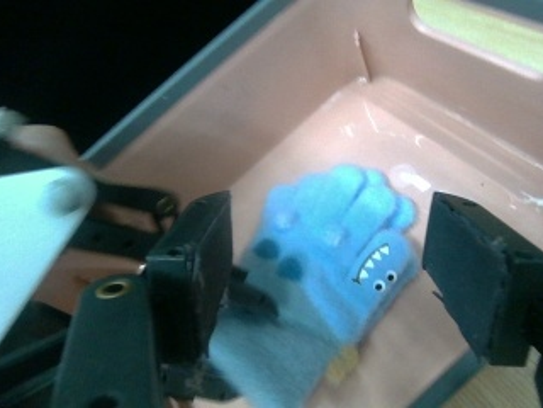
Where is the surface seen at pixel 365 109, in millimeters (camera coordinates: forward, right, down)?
(249, 65, -64)

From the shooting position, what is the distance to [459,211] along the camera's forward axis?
0.09 m

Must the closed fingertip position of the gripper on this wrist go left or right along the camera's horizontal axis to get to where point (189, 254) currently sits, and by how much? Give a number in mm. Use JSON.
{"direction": "left", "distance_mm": 31}

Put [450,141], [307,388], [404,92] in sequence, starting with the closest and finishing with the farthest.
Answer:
[307,388], [450,141], [404,92]

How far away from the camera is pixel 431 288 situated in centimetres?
17.7

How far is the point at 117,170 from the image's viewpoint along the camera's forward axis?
0.22 metres

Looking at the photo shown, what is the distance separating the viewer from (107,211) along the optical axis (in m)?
0.11

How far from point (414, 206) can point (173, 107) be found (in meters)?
0.15

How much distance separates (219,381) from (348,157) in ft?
0.50

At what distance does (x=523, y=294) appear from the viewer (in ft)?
0.23

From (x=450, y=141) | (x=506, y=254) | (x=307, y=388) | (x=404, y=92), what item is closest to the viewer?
(x=506, y=254)

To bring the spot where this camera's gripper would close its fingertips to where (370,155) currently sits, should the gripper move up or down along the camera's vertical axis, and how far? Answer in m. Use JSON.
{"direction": "up", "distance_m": 0.039}

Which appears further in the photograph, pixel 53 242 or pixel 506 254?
pixel 53 242

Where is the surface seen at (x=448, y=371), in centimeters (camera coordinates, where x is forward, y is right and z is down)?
(8.6, 4.3, 4.1)

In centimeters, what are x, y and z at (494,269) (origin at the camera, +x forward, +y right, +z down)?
(7.2, 4.5, 1.3)

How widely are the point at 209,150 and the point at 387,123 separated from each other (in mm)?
117

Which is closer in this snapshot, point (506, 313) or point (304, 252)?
point (506, 313)

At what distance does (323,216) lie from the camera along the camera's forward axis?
7.85 inches

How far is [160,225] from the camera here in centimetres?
12.5

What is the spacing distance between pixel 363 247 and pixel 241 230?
0.09 meters

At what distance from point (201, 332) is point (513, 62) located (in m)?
0.18

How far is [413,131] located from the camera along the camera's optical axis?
225mm

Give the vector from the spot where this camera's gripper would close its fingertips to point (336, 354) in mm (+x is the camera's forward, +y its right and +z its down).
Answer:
(49, 14, 58)

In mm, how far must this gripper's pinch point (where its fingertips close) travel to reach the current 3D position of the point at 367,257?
77

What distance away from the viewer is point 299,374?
14.6cm

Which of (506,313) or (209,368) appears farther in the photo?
(209,368)

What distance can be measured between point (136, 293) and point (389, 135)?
20.0 cm
